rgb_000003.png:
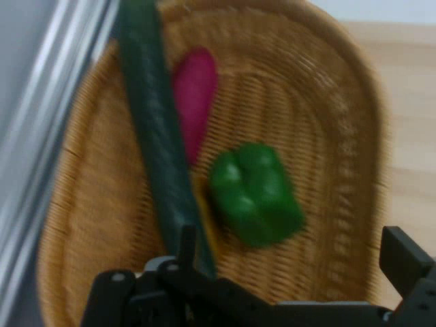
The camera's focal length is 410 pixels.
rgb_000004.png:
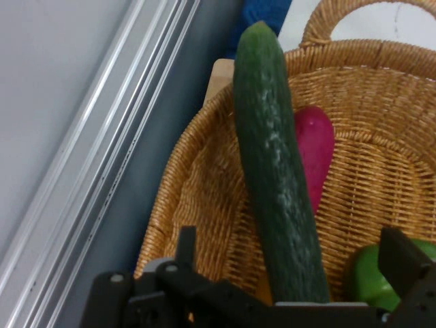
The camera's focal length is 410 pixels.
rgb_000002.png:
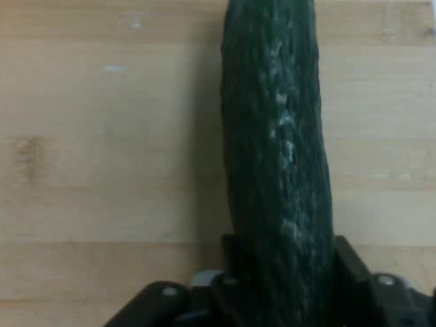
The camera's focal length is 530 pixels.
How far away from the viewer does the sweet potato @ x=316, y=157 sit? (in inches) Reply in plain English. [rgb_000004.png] The z-distance from the camera to the sweet potato @ x=316, y=157 is 12.0 inches.
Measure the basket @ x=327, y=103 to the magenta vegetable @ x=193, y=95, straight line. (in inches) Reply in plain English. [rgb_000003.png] The 3D distance between the basket @ x=327, y=103 and the magenta vegetable @ x=193, y=95 comes to 4.8 inches.
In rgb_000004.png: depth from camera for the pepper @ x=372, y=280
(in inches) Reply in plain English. The pepper @ x=372, y=280 has a depth from the camera of 9.4 inches.
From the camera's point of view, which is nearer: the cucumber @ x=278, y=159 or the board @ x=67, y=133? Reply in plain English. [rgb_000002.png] Looking at the cucumber @ x=278, y=159 and the board @ x=67, y=133, what sits nearer the lens is the cucumber.
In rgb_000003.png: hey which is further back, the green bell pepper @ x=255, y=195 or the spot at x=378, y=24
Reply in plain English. Comparing the spot at x=378, y=24 and the green bell pepper @ x=255, y=195, the more distant object is the spot at x=378, y=24.
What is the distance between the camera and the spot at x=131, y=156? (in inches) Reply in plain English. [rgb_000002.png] The camera sees the spot at x=131, y=156 at a depth of 9.0 inches.
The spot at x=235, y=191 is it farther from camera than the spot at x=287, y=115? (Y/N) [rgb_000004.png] Y
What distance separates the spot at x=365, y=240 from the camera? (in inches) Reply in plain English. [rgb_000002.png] The spot at x=365, y=240 sits 8.7 inches from the camera.
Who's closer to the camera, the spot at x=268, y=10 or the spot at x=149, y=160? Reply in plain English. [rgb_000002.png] Of the spot at x=268, y=10 and the spot at x=149, y=160, the shallower in depth is the spot at x=268, y=10.
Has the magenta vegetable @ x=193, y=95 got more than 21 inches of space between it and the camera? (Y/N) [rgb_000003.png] N
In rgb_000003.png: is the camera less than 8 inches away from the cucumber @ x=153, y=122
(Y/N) N
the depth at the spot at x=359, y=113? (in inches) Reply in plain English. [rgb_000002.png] The z-distance from the camera to the spot at x=359, y=113 is 9.4 inches.
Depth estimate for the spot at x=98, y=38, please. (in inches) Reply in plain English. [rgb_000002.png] Measured from the camera, the spot at x=98, y=38 is 9.6 inches away.
